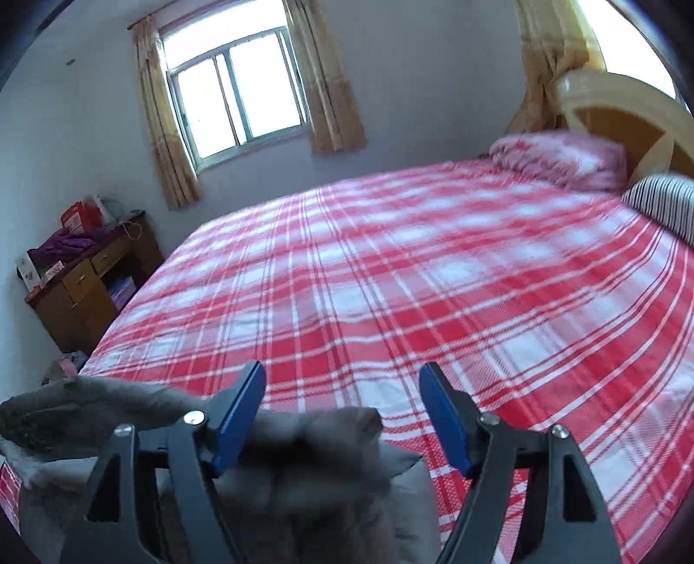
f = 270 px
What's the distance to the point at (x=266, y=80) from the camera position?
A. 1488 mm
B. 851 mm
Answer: A
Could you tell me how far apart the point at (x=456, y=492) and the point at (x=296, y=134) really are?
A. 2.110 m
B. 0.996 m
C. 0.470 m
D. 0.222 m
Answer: A
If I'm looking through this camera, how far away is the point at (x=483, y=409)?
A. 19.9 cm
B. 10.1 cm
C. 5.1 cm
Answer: A
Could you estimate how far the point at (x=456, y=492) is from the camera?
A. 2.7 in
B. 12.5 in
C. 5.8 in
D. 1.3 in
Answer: C
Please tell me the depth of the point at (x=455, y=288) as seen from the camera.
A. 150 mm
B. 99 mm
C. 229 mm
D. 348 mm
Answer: D
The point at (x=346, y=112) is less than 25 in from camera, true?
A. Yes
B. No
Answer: B
